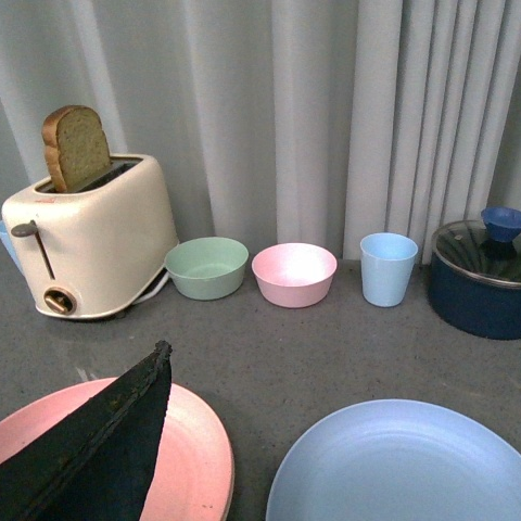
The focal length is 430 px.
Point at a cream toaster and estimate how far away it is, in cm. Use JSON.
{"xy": [91, 246], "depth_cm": 49.3}
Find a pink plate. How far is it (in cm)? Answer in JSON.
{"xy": [191, 488], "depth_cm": 34.6}
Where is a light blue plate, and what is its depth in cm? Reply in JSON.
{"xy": [395, 460], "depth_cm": 37.8}
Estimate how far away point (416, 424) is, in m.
0.401
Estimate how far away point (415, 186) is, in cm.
61.4
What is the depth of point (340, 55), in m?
0.561
